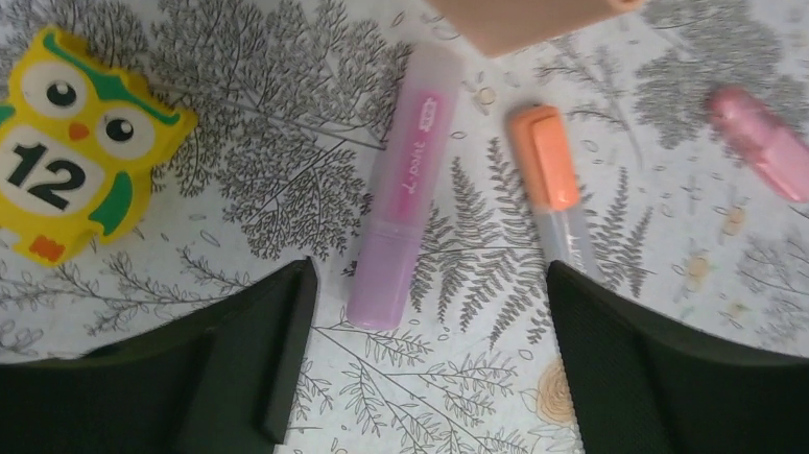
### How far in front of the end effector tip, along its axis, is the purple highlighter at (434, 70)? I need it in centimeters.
7.7 cm.

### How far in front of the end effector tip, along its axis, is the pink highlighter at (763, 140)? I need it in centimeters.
9.3 cm.

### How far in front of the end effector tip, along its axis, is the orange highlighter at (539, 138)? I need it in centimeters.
6.4 cm.

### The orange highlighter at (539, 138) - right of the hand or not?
Yes.

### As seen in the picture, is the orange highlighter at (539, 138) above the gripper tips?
Yes.

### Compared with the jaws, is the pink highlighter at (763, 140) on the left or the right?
Right.

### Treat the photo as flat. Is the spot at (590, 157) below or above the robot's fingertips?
Above.

